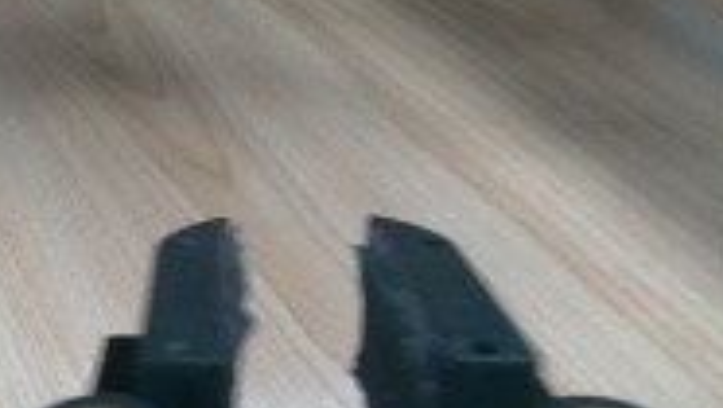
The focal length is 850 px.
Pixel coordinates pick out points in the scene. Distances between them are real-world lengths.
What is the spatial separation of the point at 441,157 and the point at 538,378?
0.557ft

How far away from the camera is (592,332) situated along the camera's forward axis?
0.688 feet

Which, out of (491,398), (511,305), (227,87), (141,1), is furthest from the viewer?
(141,1)

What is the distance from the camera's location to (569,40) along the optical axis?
0.292 metres

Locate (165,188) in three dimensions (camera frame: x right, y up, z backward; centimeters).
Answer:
(-5.4, 0.4, -22.7)

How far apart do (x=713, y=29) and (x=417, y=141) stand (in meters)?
0.120

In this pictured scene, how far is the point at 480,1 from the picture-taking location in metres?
0.303

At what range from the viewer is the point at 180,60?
26.5 cm

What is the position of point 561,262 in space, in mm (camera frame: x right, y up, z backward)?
(49, -15, -224)

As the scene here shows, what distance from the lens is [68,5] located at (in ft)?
0.920

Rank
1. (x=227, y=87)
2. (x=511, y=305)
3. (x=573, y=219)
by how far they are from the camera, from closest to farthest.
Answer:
1. (x=511, y=305)
2. (x=573, y=219)
3. (x=227, y=87)

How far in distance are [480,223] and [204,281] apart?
0.491 ft

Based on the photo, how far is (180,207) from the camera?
0.729 ft

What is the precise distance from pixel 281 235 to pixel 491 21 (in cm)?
12.1

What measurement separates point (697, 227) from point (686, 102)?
5.2 centimetres

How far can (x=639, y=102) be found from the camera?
27.2 cm

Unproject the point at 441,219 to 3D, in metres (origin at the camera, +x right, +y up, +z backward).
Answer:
(0.020, -0.004, -0.229)

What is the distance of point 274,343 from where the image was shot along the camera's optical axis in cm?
19.6

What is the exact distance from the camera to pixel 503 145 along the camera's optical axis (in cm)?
25.2

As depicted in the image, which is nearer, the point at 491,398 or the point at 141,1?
the point at 491,398

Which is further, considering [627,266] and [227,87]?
[227,87]

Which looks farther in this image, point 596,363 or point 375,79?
point 375,79

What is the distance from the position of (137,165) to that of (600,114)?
0.452ft
